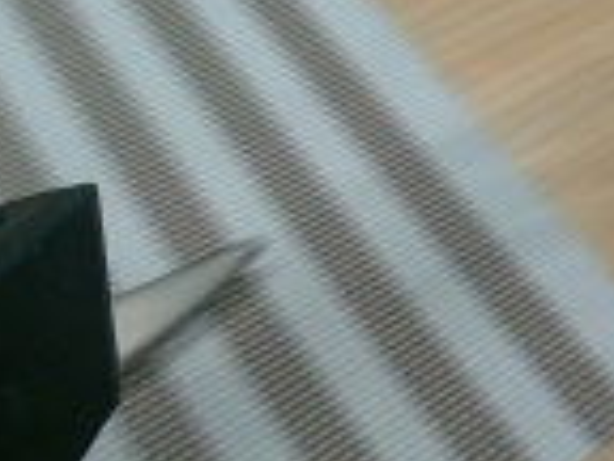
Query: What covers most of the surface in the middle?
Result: a striped woven mat
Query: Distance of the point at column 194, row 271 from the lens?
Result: Roughly 18.2 centimeters
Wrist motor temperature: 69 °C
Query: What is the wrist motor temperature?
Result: 69 °C
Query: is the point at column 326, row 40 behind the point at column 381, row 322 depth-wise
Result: Yep
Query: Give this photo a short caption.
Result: Metal point over a striped mat
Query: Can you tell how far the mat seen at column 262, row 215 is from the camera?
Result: Roughly 19.3 centimeters
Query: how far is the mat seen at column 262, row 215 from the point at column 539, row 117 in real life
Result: Roughly 6.7 centimeters
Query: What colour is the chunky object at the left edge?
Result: black
